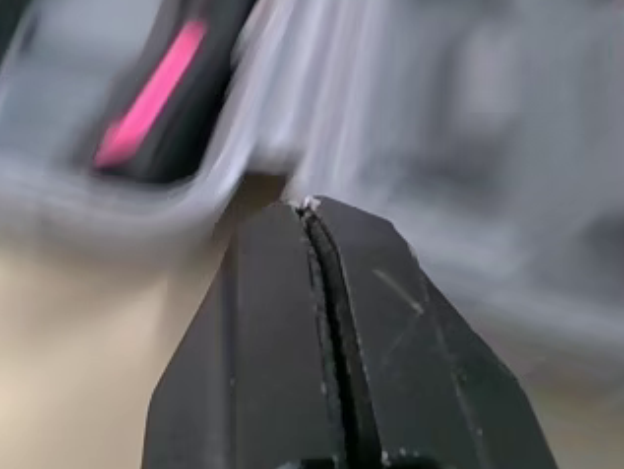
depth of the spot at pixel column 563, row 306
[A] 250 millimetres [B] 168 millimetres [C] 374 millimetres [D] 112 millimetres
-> [D]
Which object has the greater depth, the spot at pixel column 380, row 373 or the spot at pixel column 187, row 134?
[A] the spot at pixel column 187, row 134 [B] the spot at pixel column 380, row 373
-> [A]
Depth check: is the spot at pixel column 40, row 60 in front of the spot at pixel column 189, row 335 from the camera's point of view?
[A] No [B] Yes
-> [A]
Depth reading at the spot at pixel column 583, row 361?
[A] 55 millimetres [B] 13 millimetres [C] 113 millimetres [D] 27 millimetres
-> [C]
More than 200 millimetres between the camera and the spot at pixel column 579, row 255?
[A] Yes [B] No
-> [B]
